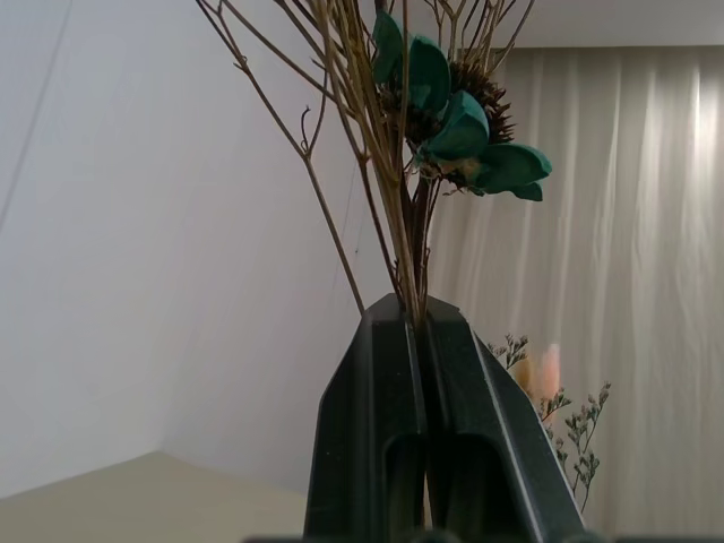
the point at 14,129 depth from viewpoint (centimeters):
50.8
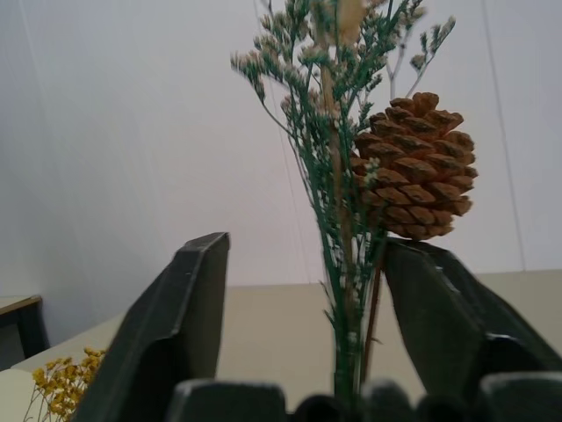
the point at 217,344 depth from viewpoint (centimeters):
8.0
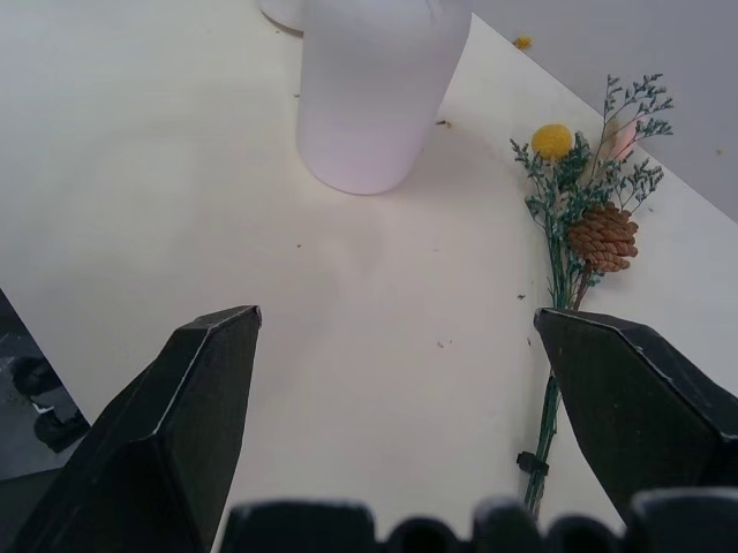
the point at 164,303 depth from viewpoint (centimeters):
22.1
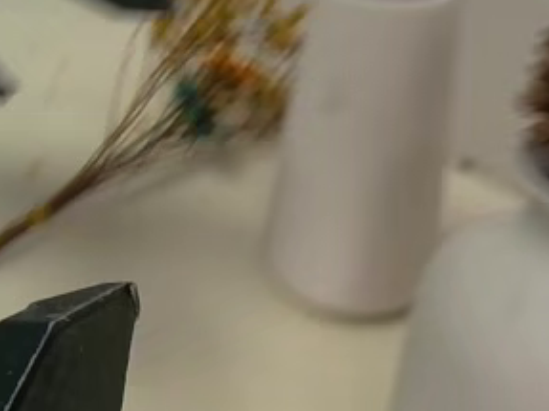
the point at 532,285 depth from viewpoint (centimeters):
16.8
